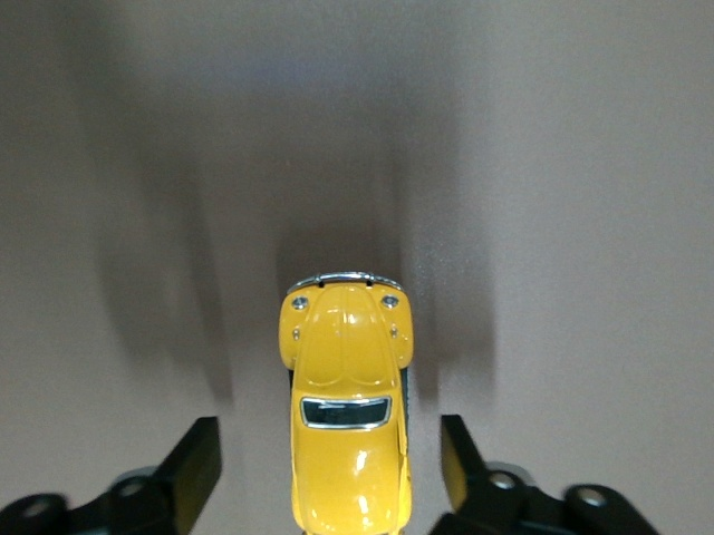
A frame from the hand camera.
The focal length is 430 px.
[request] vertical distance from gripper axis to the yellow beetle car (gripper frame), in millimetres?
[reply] up by 23 millimetres
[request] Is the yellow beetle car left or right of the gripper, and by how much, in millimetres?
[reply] right by 7 millimetres
